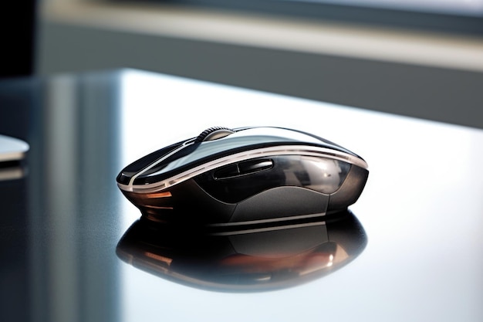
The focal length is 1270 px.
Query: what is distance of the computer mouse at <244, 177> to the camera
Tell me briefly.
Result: Its depth is about 49.8cm.
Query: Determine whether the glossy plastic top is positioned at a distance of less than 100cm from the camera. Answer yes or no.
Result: yes
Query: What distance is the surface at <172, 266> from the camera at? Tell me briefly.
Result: Estimated at 46.0cm.
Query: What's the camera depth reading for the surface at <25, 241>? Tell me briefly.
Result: Its depth is about 48.4cm.
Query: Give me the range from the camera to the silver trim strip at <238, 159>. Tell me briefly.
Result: Somewhere near 49.9cm.
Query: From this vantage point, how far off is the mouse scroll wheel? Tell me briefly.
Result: About 52.0cm.
